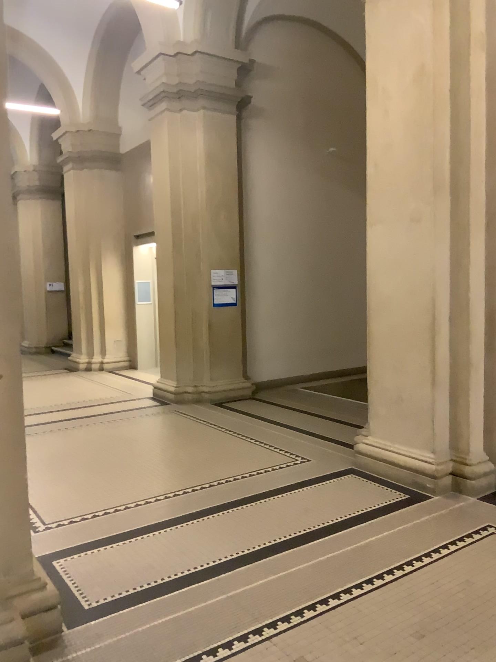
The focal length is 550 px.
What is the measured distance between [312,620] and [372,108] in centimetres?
368

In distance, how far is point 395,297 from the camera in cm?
434

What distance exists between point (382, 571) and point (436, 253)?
2.29 m

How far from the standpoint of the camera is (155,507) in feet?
12.7

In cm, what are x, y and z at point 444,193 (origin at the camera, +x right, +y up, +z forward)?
(145, 95, 405)

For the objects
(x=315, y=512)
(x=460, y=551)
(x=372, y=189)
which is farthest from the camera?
(x=372, y=189)

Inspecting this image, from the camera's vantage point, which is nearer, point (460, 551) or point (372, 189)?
point (460, 551)

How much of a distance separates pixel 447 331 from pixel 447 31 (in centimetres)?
216

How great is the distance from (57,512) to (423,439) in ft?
8.99

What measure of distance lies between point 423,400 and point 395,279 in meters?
0.96

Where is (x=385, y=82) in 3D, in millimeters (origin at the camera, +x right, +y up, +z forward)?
(1080, 1883, 4312)

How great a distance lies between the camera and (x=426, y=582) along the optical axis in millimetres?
2832

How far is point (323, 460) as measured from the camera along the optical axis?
4.77 m

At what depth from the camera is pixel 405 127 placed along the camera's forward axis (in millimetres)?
4164

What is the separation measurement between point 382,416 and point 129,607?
8.50 feet

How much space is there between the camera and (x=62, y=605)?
2.70 metres

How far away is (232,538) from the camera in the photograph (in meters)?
3.38

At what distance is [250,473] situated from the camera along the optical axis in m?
4.52

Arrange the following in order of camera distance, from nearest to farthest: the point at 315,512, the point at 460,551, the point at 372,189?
the point at 460,551 < the point at 315,512 < the point at 372,189

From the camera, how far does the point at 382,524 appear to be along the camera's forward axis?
351cm

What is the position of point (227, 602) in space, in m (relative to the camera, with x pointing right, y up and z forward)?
(-0.10, -1.36, 2.69)
